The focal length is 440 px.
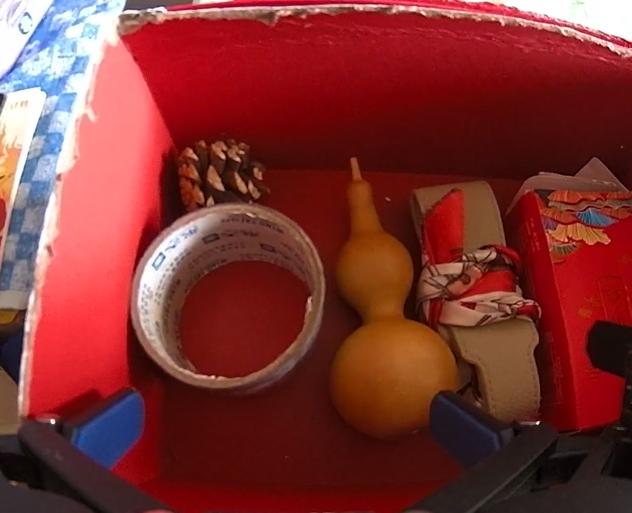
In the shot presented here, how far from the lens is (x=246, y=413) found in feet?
0.710

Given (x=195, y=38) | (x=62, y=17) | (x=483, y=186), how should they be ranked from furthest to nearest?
(x=62, y=17) > (x=483, y=186) > (x=195, y=38)

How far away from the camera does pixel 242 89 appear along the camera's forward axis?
19.9 centimetres

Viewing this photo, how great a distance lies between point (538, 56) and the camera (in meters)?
0.169

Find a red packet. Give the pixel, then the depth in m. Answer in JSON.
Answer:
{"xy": [591, 295], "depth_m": 0.199}

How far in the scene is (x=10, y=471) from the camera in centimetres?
7.1

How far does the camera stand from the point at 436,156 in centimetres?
25.1

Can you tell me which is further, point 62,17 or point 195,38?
point 62,17

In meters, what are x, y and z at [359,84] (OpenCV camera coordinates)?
(0.021, -0.081, 0.196)

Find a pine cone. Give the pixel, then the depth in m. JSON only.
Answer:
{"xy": [221, 176], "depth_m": 0.218}

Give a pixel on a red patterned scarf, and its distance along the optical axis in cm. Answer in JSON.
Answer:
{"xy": [473, 282], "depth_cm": 21.1}

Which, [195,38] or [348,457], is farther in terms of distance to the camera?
[348,457]

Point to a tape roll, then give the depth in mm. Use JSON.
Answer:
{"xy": [227, 300], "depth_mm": 240}

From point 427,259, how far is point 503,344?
0.057 meters

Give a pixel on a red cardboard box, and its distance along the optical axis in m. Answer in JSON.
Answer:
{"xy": [88, 223], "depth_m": 0.140}

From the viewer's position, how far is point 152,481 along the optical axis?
191 millimetres

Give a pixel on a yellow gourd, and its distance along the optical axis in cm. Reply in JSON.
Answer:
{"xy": [381, 319], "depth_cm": 19.6}

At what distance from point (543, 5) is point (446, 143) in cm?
27.5

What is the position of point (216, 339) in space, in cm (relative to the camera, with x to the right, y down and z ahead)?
(-5.4, 4.5, 23.3)

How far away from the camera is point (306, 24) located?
0.162 metres

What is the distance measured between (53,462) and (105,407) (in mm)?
43

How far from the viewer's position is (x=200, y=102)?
0.680 feet

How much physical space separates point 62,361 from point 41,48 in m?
0.377
